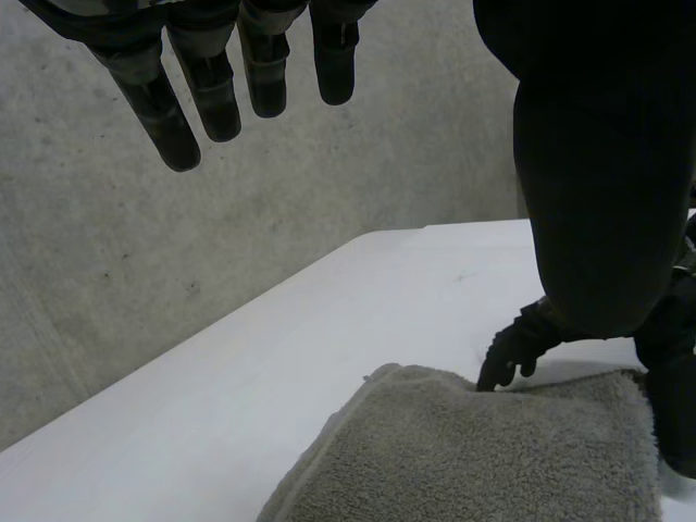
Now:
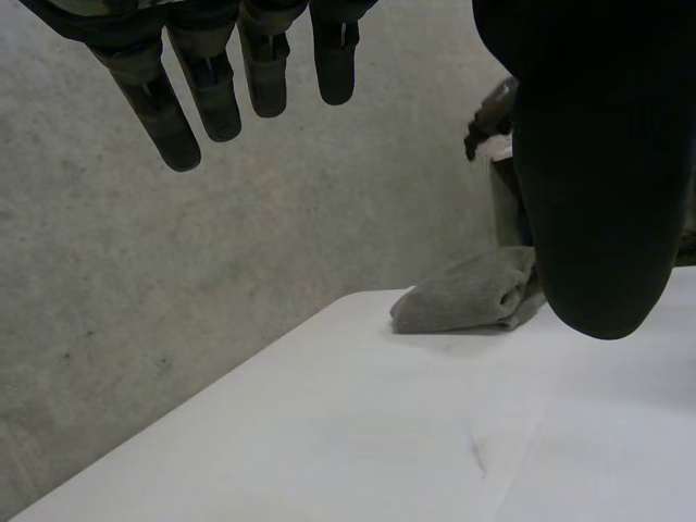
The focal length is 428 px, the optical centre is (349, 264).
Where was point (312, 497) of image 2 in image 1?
[331, 396]
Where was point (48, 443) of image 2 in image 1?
[93, 351]
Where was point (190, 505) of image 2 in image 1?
[223, 402]
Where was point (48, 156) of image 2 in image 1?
[81, 83]
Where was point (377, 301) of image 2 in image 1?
[393, 242]
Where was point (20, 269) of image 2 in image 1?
[61, 192]
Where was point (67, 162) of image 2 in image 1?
[100, 91]
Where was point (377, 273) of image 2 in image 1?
[395, 215]
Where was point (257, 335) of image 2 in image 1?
[278, 267]
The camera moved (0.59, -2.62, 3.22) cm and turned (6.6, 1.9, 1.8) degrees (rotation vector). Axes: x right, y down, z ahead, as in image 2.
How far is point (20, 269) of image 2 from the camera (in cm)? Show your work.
Match in image 1: (61, 192)
Lens distortion: small
Corrected for the turn = (61, 192) rotated by (-6.6, -1.9, -1.8) degrees = (42, 250)
Disparity in x = 42 - 20 = 22 px
Pixels from centre = 42 - 349 = -307 px
Depth = (focal length · move right - pixels from centre · move ahead) / disparity = (428 · 0.59 - (-307) · 3.22) / 22 = (252.52 - (-988.54)) / 22 = 1241.06 / 22 = 56.4 cm
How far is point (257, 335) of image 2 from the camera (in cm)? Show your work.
Match in image 1: (278, 267)
Lens distortion: small
Corrected for the turn = (278, 267) rotated by (-6.6, -1.9, -1.8) degrees = (264, 319)
Disparity in y = 319 - 335 = -16 px
Pixels from centre = 319 - 264 = 55 px
Depth = (focal length · move down - pixels from centre · move ahead) / disparity = (428 · (-2.62) - 55 · 3.22) / (-16) = (-1121.36 - 177.1) / (-16) = -1298.46 / (-16) = 81.2 cm
